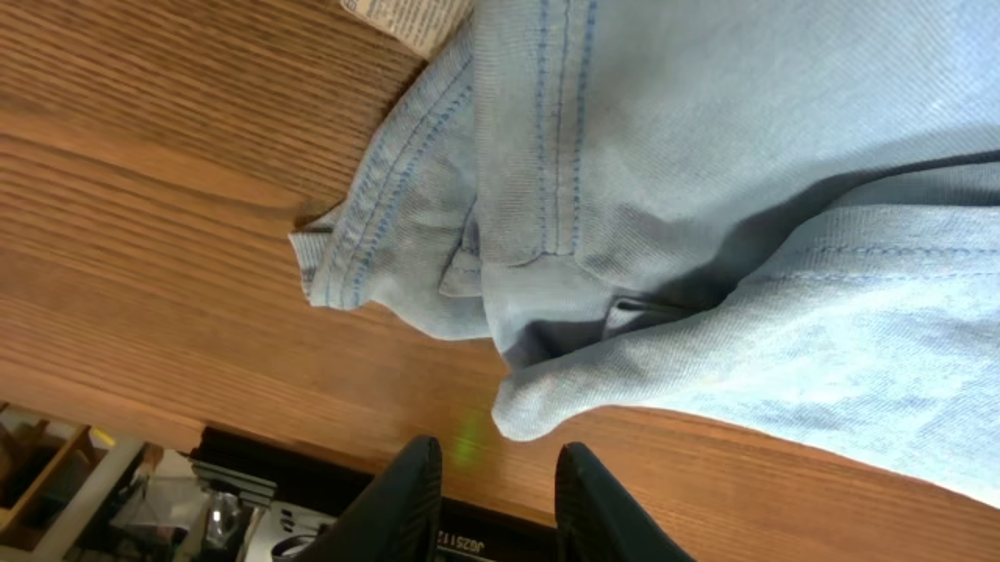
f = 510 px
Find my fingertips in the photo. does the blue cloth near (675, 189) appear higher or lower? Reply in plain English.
In the photo, the blue cloth near (675, 189) appears higher than the fingertips.
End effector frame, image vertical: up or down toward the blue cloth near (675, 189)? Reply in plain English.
Judging by the wrist camera, the tool tip reaches alignment with the blue cloth near (675, 189) by moving up.
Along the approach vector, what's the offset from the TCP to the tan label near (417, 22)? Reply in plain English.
The forward offset of the tan label near (417, 22) from the gripper's fingertips along the gripper's pointing direction is 53 mm.
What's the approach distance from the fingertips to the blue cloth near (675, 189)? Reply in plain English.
Looking down the gripper's axis, the fingertips are behind the blue cloth near (675, 189) by 49 mm.
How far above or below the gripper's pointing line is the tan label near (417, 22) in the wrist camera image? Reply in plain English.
The vertical component of the tan label near (417, 22)'s offset from the gripper axis, in the wrist image, is 75 mm up.
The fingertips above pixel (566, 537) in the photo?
Yes.
